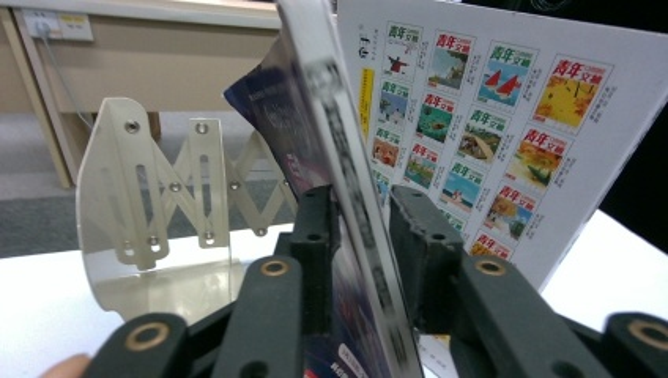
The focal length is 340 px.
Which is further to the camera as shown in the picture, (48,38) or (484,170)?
(48,38)

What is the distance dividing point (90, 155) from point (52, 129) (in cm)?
147.6

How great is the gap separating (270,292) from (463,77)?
7.34 inches

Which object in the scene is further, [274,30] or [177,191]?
[274,30]

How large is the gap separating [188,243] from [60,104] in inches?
50.79

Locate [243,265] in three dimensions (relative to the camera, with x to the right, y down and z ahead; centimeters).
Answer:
(-9.2, 7.7, 34.7)

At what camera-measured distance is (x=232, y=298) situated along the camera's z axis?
12.20 inches

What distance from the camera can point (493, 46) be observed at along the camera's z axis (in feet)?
0.608

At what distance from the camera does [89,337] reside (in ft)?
0.870

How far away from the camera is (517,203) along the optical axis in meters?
0.200

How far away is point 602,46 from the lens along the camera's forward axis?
0.154 m

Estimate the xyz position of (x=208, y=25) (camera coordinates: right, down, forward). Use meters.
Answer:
(-0.466, -0.610, 1.267)

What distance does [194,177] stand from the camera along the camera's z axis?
0.947 ft

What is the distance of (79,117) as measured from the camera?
4.548ft

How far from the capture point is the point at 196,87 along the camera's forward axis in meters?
1.382

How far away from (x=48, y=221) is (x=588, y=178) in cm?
162.8

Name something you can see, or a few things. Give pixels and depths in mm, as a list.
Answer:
- folding bookend [148,189]: 281 mm

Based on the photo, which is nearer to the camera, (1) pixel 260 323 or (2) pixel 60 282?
(1) pixel 260 323
